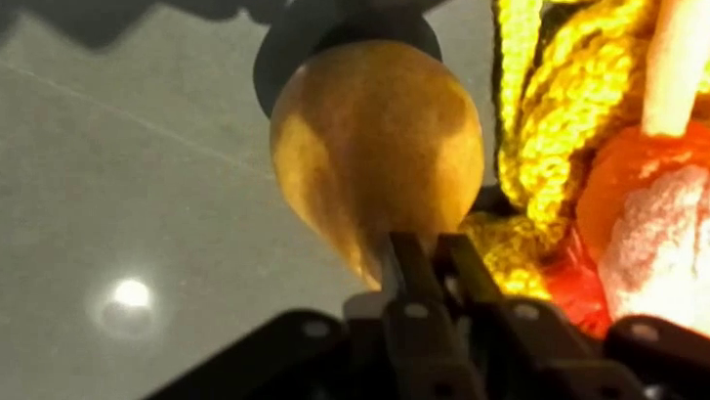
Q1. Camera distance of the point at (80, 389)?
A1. roughly 14.2 inches

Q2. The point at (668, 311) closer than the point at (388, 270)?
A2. no

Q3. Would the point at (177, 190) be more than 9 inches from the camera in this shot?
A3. yes

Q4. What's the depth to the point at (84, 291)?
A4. roughly 12.7 inches

